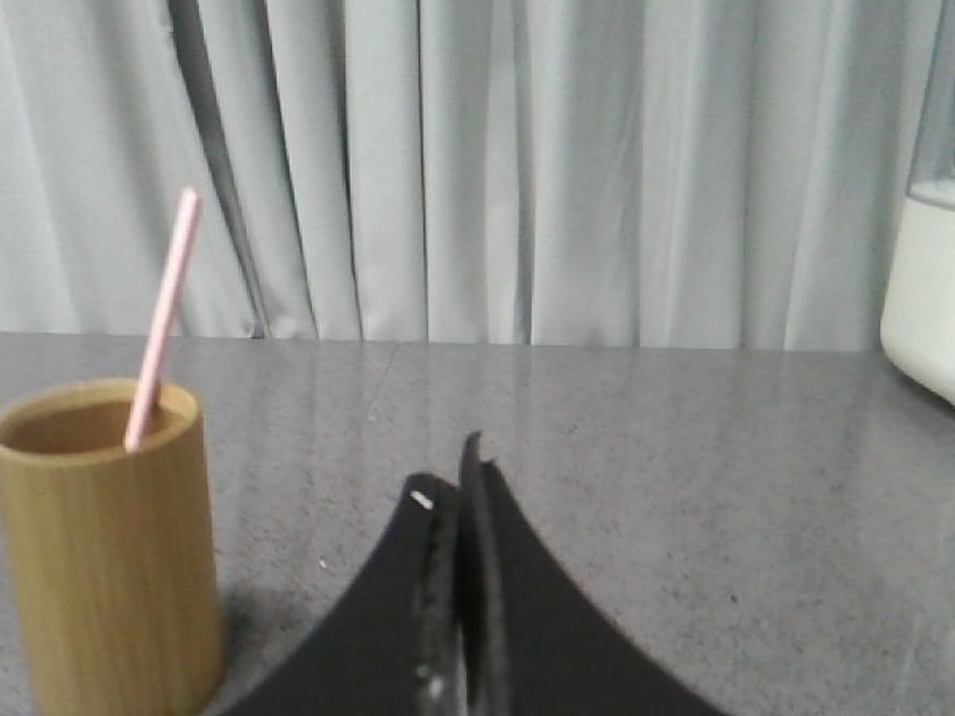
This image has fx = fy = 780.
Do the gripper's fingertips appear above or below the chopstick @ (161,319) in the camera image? below
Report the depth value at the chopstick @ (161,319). 35.6 centimeters
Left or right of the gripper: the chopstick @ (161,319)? left
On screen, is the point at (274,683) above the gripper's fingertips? no
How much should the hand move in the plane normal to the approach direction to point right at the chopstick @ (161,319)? left 13.1 centimeters, then down 5.5 centimeters
